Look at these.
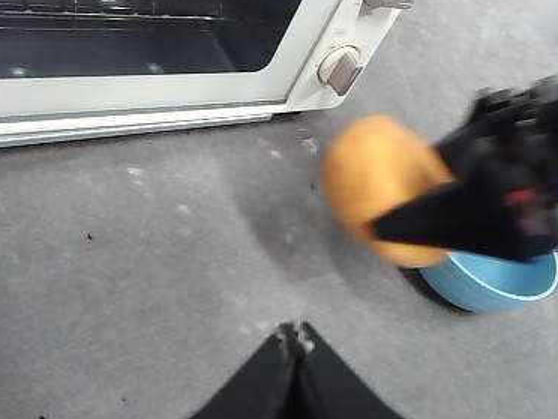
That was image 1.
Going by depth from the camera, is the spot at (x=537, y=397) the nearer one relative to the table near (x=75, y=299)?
Nope

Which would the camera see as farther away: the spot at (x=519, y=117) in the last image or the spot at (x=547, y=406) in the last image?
The spot at (x=547, y=406) in the last image

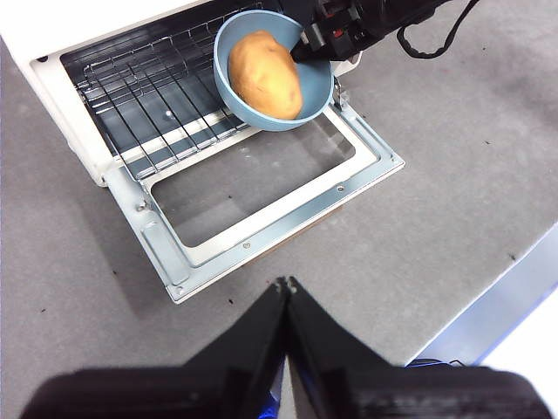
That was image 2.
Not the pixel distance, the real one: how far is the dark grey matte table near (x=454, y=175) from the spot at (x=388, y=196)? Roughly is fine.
Approximately 4 inches

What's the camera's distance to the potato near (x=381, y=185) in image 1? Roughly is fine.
Approximately 15 inches

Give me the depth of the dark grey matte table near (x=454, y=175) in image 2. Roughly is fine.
Approximately 20 inches

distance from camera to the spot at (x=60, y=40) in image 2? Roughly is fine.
Approximately 11 inches

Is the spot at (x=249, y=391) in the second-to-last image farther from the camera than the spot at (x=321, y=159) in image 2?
Nope

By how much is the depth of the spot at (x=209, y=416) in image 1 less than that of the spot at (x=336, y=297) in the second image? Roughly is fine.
13 inches

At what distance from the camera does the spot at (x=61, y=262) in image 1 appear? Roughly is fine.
Approximately 16 inches

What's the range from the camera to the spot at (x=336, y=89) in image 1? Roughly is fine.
Approximately 21 inches

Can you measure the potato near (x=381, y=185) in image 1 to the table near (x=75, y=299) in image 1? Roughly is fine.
Approximately 8 inches

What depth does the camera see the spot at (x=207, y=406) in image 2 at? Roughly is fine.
Approximately 2 inches

